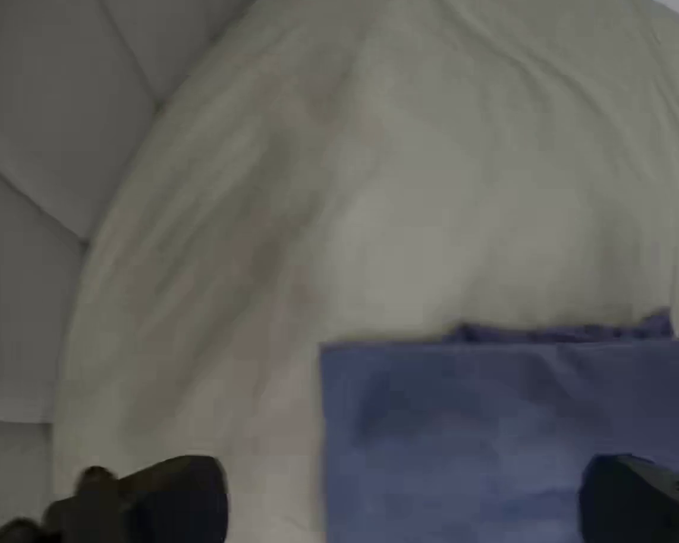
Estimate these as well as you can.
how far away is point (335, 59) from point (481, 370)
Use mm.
290

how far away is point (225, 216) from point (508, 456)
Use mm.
228

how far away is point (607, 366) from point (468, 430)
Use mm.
90

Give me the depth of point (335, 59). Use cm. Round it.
28

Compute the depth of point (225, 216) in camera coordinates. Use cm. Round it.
23

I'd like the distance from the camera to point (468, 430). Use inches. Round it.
6

